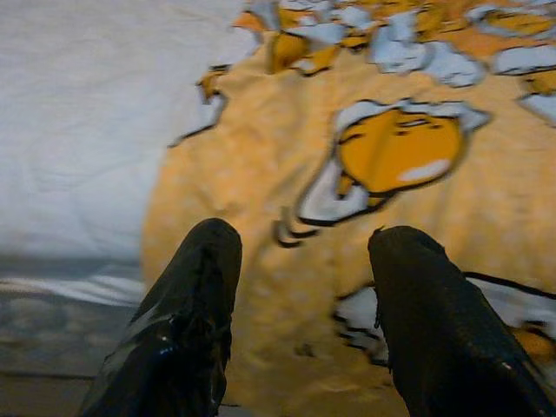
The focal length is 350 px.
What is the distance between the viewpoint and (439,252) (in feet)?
0.275

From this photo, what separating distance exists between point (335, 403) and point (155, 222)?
0.297 metres

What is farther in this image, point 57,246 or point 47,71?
point 47,71

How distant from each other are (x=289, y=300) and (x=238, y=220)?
3.51 inches

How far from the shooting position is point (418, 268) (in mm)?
77

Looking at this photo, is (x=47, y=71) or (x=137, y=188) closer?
(x=137, y=188)

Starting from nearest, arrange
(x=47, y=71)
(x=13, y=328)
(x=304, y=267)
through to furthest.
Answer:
1. (x=304, y=267)
2. (x=13, y=328)
3. (x=47, y=71)

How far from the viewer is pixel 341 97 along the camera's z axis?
40.8 centimetres

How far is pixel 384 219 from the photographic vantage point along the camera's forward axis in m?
0.310

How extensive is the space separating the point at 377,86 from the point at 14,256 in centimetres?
45.0

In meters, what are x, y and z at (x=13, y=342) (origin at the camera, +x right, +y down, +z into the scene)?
(-0.347, 0.179, 0.461)

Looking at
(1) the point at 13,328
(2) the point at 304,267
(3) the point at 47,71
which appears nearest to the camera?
(2) the point at 304,267

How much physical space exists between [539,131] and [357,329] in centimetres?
27.8

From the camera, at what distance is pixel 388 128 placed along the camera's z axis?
14.50 inches

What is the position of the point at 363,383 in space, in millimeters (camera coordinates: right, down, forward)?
(95, 196, 387)

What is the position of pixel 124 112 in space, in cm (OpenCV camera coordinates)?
(-20.3, -12.5, 46.4)

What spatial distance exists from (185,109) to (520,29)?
55.5cm

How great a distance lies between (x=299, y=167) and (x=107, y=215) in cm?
20.2

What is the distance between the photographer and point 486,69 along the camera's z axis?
0.464 metres

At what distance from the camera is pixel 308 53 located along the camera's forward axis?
0.460 meters

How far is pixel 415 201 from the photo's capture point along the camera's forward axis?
0.313m

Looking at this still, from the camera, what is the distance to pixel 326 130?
373mm
